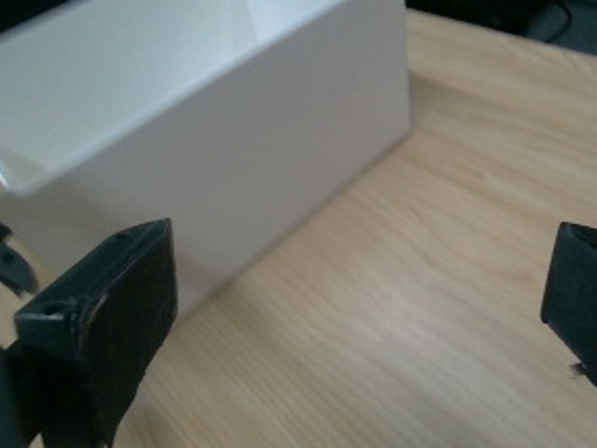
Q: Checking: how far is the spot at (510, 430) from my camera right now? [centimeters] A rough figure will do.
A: 22 centimeters
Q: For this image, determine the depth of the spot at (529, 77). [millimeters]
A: 405 millimeters
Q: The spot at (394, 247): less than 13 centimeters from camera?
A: No
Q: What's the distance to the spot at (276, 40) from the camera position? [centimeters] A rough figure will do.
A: 25 centimeters
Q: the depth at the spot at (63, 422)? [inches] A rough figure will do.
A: 3 inches
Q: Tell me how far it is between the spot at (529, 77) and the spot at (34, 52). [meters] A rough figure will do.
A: 0.42 meters
